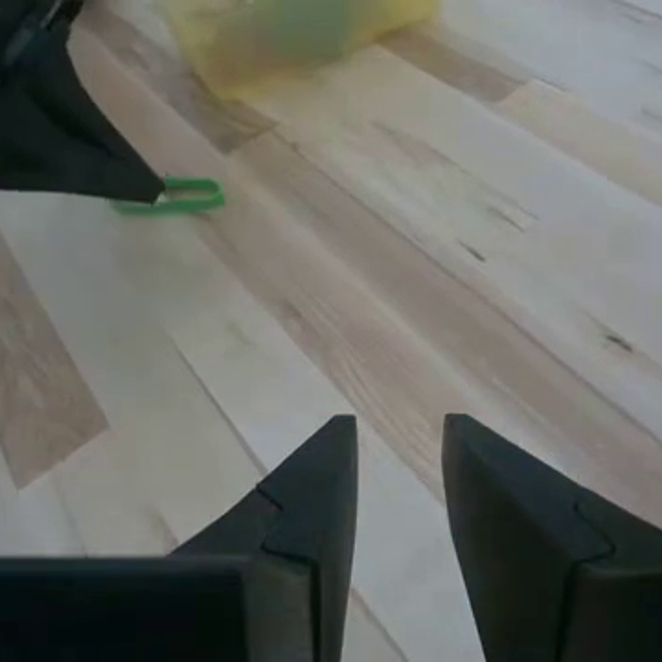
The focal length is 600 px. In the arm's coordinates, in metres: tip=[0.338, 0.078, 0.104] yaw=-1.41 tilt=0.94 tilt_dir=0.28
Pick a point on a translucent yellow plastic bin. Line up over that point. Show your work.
Translucent yellow plastic bin: at (251, 39)
Spot straight below the gripper: (427, 574)
Offset right in the picture ≈ -0.084 m
Offset up in the picture ≈ 0.302 m
Picture right, in the arm's axes = (cos(yaw), sin(yaw)) = (cos(-1.41), sin(-1.41)) = (0.160, -0.987)
Picture up, in the arm's axes = (-sin(yaw), cos(yaw)) = (0.987, 0.160)
Move = offset right · picture right + offset up · picture up = -0.084 · (0.160, -0.987) + 0.302 · (0.987, 0.160) = (0.285, 0.131) m
Goal = tip + move = (0.338, 0.078) + (0.285, 0.131) = (0.623, 0.209) m
Length of the move = √(0.285² + 0.131²) = 0.314 m
Already lined up (within 0.02 m)? 0.314 ≥ 0.02, so no
